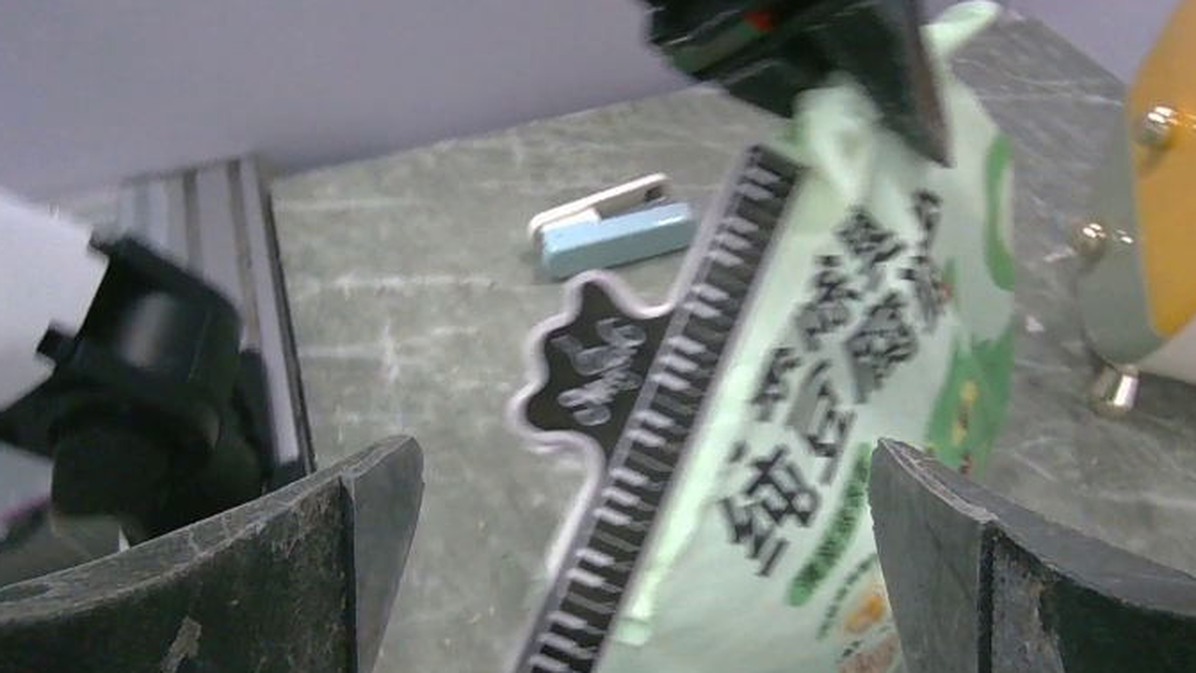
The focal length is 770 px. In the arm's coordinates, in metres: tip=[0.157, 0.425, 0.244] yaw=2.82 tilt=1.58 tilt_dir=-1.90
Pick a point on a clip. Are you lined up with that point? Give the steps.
Clip: pixel (629, 225)
Where the gripper would land if lowered vertically: (641, 561)
Error right in the picture ≈ -0.014 m
Error up in the picture ≈ 0.309 m
Picture right, in the arm's axes = (cos(yaw), sin(yaw)) = (cos(2.82), sin(2.82)) = (-0.949, 0.316)
Picture up, in the arm's axes = (-sin(yaw), cos(yaw)) = (-0.316, -0.949)
Move = error right × picture right + error up × picture up = -0.014 × (-0.949, 0.316) + 0.309 × (-0.316, -0.949) = (-0.084, -0.298) m
New position = tip + move = (0.157, 0.425) + (-0.084, -0.298) = (0.073, 0.127) m
Distance to move = √((-0.084)² + (-0.298)²) = 0.310 m
Lined up (within 0.02 m)? 0.310 ≥ 0.02, so no
